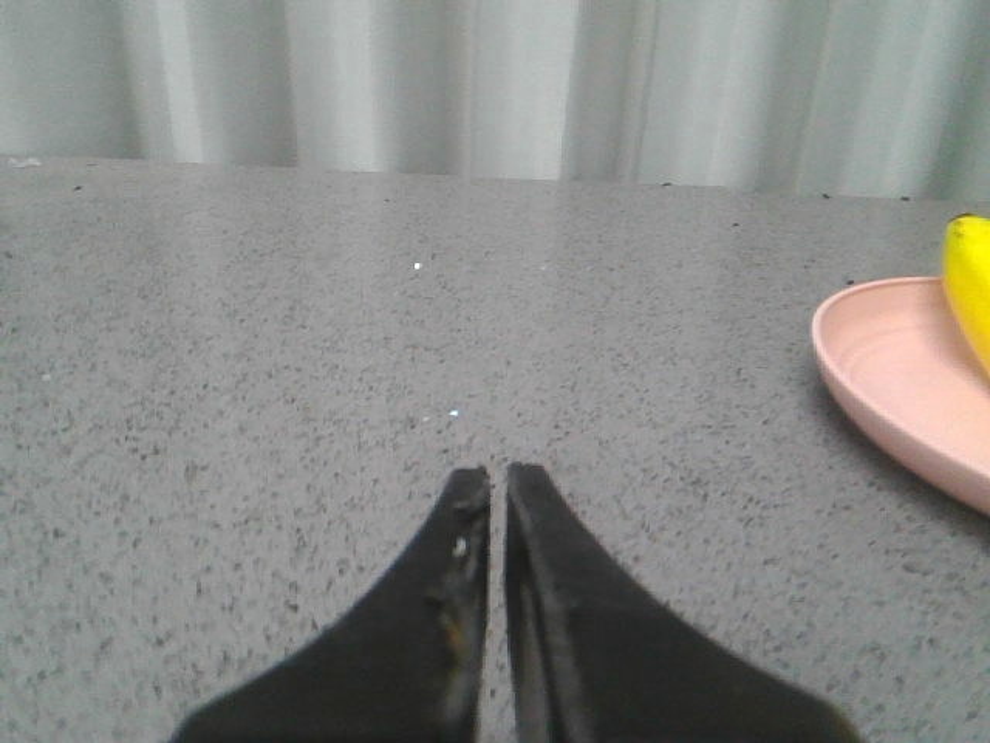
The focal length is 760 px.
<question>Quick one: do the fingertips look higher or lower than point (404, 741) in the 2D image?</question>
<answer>Higher.</answer>
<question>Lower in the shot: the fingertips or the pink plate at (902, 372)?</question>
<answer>The fingertips.</answer>
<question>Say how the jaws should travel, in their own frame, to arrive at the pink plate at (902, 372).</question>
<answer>18.1 cm right; 5.9 cm down; 21.0 cm forward.</answer>
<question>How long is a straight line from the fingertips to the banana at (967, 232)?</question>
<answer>31.4 cm.</answer>
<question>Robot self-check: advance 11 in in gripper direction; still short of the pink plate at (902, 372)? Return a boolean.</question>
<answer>False</answer>
